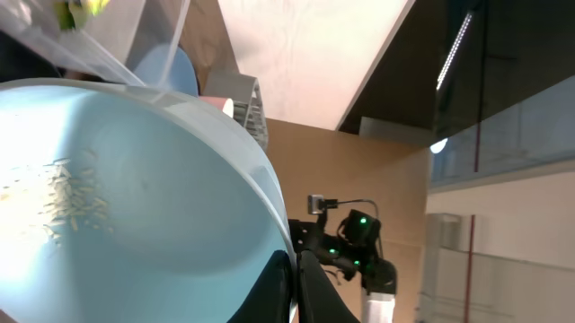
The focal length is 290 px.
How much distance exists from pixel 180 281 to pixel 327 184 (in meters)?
1.046

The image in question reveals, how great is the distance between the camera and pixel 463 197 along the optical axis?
2218 mm

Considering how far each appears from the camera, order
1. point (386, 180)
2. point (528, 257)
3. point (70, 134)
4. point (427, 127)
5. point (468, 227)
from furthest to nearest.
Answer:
point (468, 227), point (528, 257), point (386, 180), point (427, 127), point (70, 134)

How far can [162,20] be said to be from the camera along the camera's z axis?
240 mm

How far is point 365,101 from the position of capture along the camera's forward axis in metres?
0.951

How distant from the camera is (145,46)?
23.5cm

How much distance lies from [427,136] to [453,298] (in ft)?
8.629

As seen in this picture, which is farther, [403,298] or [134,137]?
[403,298]

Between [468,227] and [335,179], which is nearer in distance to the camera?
[335,179]

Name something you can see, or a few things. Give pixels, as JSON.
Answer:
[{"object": "ceiling strip light", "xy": [455, 50]}, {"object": "glass partition", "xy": [508, 135]}]

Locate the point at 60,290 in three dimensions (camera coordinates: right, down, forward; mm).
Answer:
(-104, 58, 131)

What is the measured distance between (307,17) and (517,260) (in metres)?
2.816

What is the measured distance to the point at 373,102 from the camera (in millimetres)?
942

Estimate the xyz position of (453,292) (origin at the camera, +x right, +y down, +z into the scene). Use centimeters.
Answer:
(168.3, 134.0, 297.7)

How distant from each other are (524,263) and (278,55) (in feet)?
8.964

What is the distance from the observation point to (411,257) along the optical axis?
112.5 centimetres

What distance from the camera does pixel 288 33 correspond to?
669 millimetres

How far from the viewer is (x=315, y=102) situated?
1.009 metres
